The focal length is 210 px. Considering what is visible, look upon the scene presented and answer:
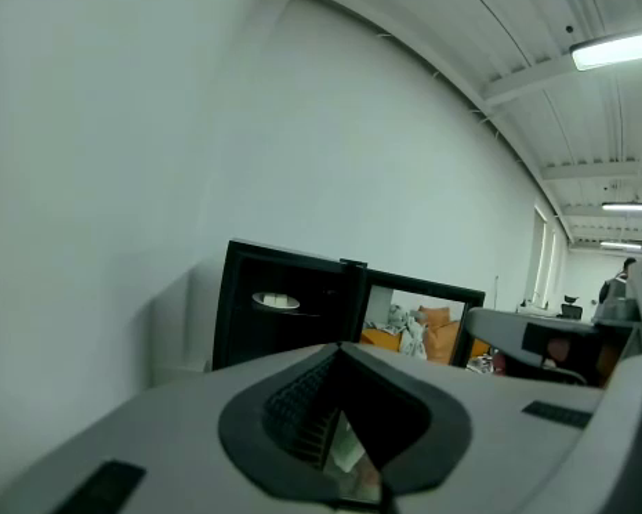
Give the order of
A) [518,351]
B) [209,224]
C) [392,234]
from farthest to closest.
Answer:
[392,234]
[209,224]
[518,351]

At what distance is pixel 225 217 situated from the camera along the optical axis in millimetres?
889

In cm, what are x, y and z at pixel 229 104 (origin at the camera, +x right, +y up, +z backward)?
(-44.9, 72.0, -81.7)

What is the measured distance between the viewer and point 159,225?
0.77m

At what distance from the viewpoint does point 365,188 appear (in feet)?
3.69

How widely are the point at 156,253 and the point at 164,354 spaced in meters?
0.47

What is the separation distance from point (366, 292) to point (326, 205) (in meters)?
0.62

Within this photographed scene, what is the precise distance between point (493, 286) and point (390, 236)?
157.7 centimetres

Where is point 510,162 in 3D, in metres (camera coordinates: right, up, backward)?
(2.209, 1.094, -1.746)

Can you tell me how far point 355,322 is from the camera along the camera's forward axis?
0.57 metres

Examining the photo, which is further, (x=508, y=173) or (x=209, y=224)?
(x=508, y=173)

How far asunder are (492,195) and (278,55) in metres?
2.15

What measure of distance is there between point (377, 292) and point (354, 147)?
0.88 m

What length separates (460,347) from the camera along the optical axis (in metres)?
0.51

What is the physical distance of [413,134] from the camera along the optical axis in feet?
3.97

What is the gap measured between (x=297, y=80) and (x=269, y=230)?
2.725ft

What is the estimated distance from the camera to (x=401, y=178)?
3.957 feet

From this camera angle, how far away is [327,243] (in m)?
1.09

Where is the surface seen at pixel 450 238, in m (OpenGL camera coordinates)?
(1.008, 0.137, -1.441)

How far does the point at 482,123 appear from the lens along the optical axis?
1514mm

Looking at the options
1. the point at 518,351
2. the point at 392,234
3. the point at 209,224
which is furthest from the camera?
the point at 392,234

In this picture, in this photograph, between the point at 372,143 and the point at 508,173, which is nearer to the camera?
the point at 372,143

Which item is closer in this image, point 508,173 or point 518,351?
point 518,351
